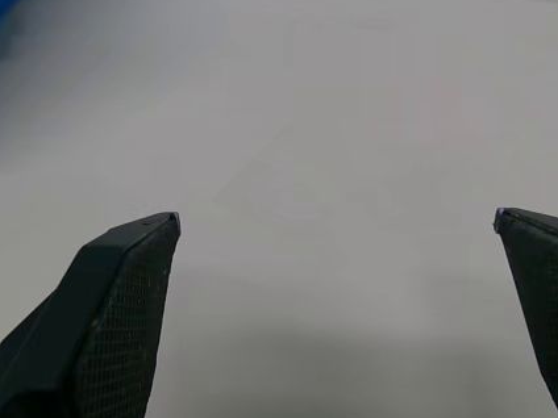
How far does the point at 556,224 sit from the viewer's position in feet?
0.279

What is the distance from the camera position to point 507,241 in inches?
3.87

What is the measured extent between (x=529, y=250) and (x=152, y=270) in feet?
0.209

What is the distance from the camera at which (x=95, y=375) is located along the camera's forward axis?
0.064 metres

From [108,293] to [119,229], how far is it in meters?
0.020

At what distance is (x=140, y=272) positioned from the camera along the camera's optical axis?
3.13 inches

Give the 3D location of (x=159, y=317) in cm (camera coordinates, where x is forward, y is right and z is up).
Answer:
(9.0, -2.0, -1.8)

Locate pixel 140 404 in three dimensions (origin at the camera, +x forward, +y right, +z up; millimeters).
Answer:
(79, -21, -29)

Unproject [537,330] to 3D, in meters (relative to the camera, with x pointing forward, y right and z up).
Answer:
(0.086, 0.043, -0.020)

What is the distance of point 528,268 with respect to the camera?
90mm

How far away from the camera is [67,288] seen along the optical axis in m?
0.069

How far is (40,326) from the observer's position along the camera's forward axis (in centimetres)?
6.3

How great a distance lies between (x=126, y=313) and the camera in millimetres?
73

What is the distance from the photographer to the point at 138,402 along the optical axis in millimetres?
78
